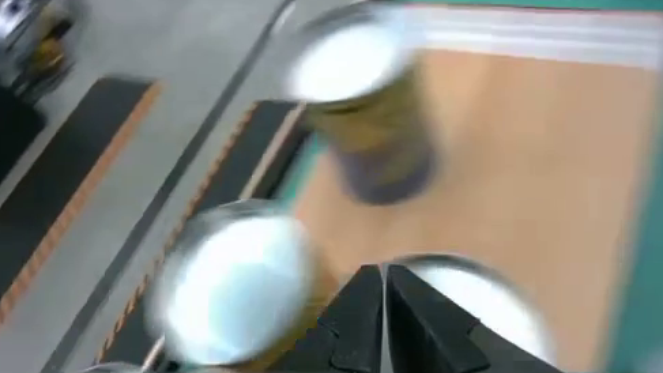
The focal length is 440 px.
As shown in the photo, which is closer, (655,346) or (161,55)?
(655,346)

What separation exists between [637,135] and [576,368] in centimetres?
13.7

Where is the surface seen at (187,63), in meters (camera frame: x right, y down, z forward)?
(-0.701, -0.598, 2.191)

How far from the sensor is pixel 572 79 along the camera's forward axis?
0.912 ft

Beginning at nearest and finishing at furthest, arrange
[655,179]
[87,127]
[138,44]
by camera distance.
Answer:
[655,179] < [87,127] < [138,44]

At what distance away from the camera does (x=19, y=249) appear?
1.892 m

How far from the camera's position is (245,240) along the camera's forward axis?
17.9 cm

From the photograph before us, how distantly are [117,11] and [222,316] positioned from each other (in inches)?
118.56

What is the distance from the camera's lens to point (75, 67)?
251.6 cm

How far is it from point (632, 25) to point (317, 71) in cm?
21.9

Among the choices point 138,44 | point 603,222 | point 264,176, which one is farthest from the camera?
point 138,44

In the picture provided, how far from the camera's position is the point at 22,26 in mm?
2723

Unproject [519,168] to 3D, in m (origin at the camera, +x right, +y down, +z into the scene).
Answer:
(0.112, -0.011, 0.259)

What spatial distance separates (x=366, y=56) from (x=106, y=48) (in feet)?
8.943

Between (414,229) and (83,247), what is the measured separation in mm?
1857

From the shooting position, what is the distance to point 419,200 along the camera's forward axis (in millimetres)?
270

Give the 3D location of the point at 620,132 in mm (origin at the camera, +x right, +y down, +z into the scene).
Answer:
(167, -31, 250)

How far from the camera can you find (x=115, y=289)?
162.2cm

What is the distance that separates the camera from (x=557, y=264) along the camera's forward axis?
224mm

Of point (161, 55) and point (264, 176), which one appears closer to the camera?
point (264, 176)

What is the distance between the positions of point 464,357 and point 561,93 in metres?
0.263

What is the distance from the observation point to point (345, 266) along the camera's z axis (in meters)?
0.264
